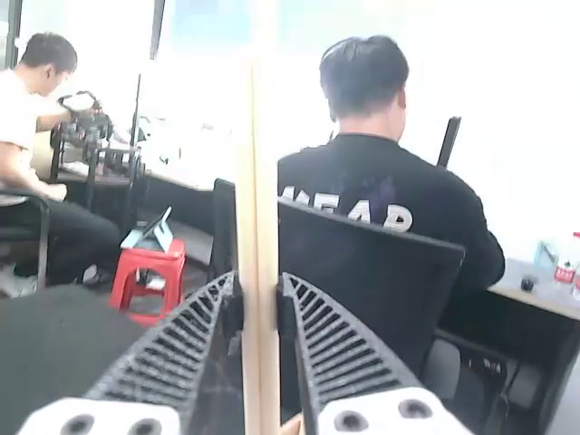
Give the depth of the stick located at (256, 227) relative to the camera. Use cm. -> Roughly 12.4 cm from the viewpoint.
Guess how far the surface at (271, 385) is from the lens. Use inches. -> Estimated at 5.4 in.
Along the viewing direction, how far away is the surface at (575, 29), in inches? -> Depth: 60.4 in.
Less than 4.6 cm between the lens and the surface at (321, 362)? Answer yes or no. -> no
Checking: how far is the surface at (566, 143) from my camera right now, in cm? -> Roughly 157.2 cm.
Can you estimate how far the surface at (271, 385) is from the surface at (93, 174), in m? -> My estimate is 1.875 m.
